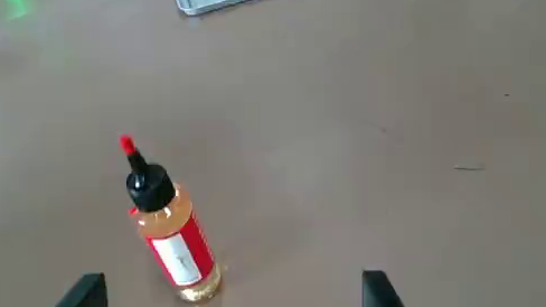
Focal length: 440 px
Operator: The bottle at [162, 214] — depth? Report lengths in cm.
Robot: 23cm
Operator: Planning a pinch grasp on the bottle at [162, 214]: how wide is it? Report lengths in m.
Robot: 0.03m
